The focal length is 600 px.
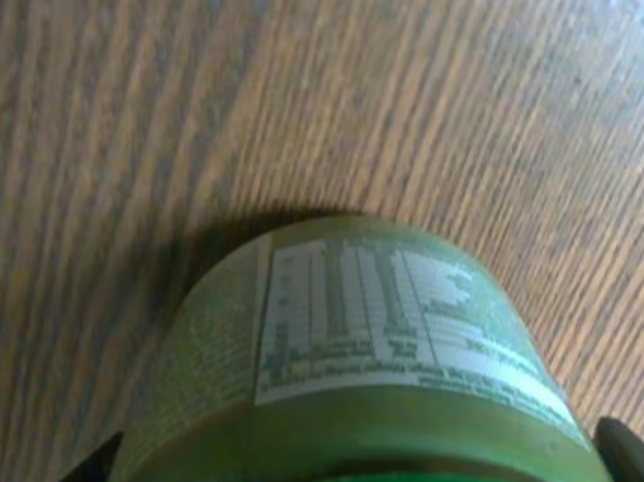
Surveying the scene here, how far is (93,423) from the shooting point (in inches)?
5.11

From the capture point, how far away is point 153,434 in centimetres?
7.0

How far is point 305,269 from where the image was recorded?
8.8 centimetres

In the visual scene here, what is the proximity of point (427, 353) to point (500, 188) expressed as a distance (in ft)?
0.16

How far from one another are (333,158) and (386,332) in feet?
0.14

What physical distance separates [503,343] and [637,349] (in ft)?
0.19

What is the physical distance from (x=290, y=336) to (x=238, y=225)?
0.04m

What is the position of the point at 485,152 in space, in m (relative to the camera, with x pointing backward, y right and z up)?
(-0.104, 0.029, 0.016)

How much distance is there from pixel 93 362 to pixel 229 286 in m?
0.05

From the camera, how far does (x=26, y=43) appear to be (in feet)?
0.33

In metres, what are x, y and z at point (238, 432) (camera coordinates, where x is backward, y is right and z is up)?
(-0.061, -0.008, -0.019)

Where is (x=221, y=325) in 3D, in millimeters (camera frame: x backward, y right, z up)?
(-83, -13, -11)

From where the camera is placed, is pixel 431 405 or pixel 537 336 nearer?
pixel 431 405

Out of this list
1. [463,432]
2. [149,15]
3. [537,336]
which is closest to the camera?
[463,432]

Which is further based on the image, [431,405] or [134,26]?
[134,26]

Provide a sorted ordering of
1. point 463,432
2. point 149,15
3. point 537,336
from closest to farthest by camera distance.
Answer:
point 463,432 → point 149,15 → point 537,336

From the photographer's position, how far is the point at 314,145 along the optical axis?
0.10 meters

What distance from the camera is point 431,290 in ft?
0.27

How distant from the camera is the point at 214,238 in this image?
4.43 inches

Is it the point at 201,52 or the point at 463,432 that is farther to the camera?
the point at 201,52

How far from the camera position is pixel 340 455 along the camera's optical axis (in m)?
0.06

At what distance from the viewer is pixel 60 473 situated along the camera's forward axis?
0.14m
